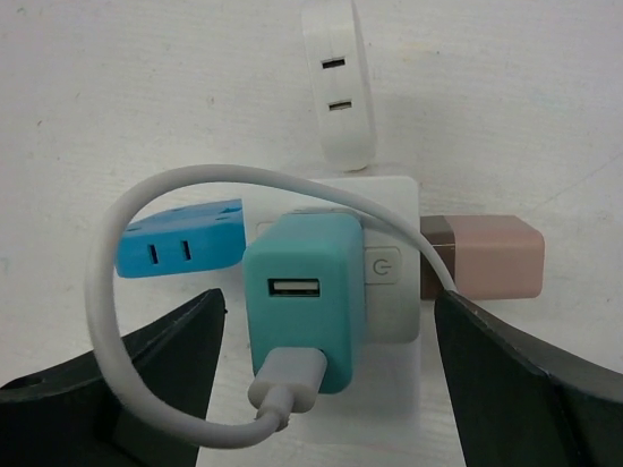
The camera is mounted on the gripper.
If the photo were rotated a quarter turn clockwise, would the blue plug near <191, 238> end up nearer the top or bottom?
Top.
When pixel columns are numbered from the left, which object has the smaller column index, the blue plug near <191, 238> or the socket near <390, 259>?
The blue plug.
